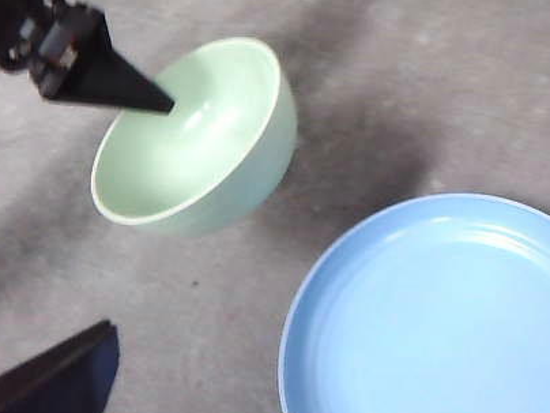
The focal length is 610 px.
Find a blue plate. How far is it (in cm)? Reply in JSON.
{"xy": [430, 401], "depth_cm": 35.2}
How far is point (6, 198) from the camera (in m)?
0.56
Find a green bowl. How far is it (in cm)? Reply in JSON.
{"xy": [185, 172], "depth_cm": 41.1}
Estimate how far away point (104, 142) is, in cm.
39.3
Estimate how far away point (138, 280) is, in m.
0.47
